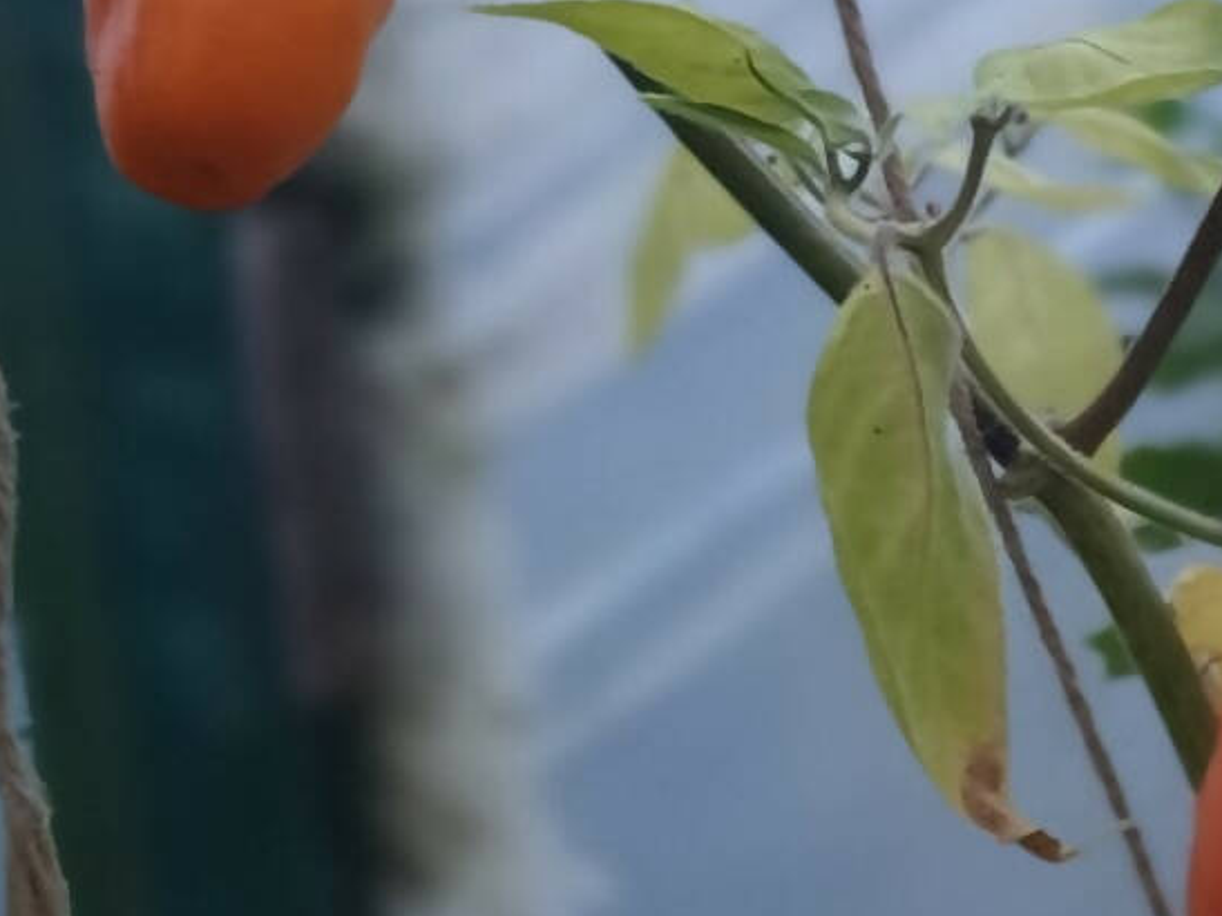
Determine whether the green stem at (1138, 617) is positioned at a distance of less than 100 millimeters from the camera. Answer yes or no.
No

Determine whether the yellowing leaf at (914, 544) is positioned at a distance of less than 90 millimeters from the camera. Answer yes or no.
No

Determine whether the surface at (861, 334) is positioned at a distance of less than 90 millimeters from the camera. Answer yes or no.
No

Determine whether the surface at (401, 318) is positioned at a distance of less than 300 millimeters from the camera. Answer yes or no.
No

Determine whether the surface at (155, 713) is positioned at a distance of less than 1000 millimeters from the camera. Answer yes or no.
Yes

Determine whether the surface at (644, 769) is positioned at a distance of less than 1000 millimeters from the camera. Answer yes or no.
Yes

